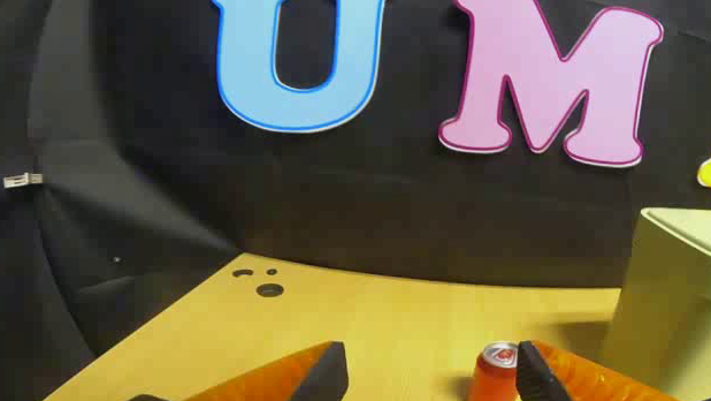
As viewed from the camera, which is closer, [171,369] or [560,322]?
[171,369]

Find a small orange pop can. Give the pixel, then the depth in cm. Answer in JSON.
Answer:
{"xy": [494, 379], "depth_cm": 33.9}

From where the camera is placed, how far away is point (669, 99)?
41.3cm

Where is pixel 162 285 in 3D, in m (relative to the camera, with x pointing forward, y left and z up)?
(0.770, 0.465, -0.226)

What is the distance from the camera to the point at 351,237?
2.249ft

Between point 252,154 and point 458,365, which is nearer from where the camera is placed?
point 458,365

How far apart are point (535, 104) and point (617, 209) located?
0.264 m

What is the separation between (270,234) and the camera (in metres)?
0.723

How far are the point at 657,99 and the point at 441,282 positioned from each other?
556 mm

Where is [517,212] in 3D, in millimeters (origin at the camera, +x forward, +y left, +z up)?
(594, -279, -26)

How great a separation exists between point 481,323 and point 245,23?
27.68 inches

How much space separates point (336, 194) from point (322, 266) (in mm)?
186

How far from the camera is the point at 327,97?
0.574 meters

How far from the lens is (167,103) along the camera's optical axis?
0.641 meters

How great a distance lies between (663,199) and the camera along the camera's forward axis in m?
0.468

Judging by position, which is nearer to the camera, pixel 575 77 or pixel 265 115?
pixel 575 77

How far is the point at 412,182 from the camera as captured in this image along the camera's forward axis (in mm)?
612

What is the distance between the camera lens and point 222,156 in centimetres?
66.5

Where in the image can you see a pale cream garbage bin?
[704,301]
